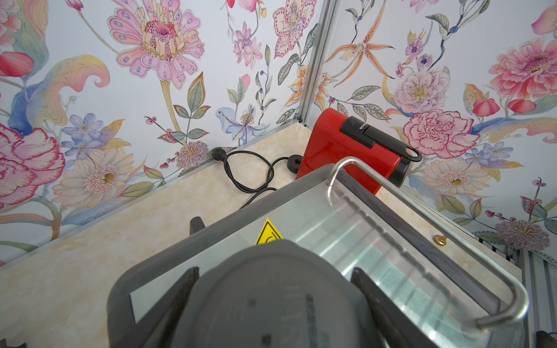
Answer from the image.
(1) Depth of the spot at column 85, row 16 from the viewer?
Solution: 260 millimetres
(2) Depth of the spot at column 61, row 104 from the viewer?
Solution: 288 millimetres
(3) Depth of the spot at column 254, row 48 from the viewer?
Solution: 486 millimetres
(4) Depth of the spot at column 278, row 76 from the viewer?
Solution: 606 millimetres
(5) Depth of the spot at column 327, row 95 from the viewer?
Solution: 719 millimetres
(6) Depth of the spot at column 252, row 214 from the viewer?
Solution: 140 millimetres
